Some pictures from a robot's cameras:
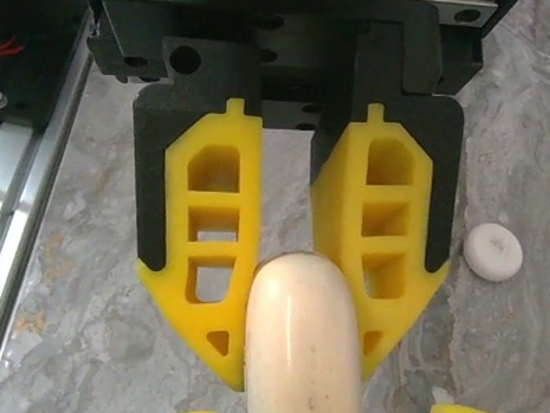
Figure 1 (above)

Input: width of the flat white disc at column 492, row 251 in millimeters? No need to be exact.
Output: 50 mm
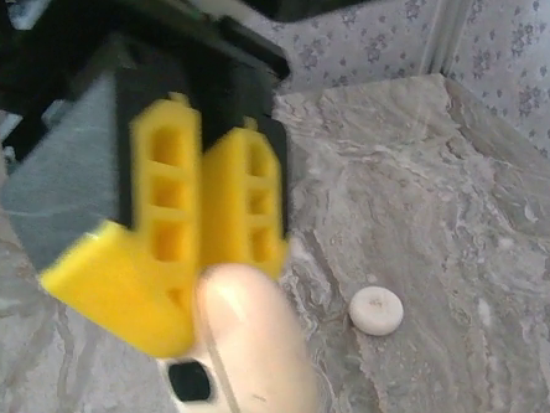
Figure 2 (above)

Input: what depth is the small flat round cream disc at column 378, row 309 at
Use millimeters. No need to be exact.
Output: 439 mm
